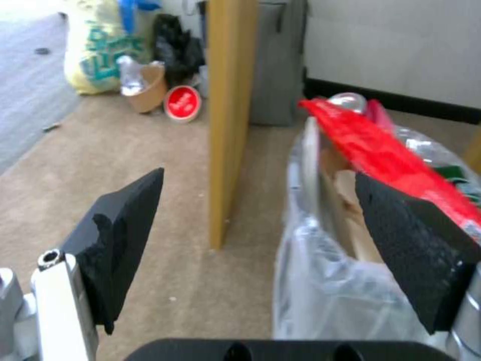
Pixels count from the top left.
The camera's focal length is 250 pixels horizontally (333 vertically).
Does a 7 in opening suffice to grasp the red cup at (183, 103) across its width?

yes

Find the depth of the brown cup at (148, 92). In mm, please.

890 mm

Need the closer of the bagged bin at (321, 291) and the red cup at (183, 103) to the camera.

the bagged bin

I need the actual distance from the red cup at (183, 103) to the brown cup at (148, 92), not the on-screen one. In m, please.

0.125 m

